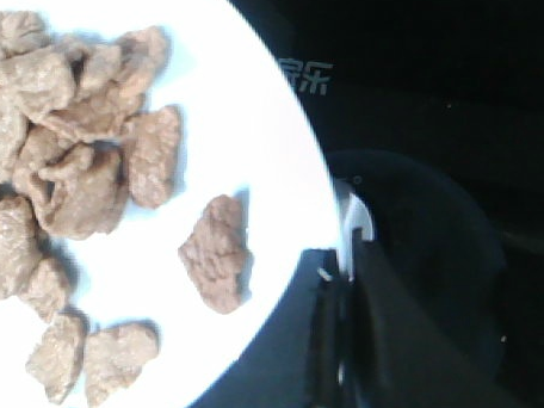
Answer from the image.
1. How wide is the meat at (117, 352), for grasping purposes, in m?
0.015 m
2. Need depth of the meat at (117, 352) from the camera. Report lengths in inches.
5.7 in
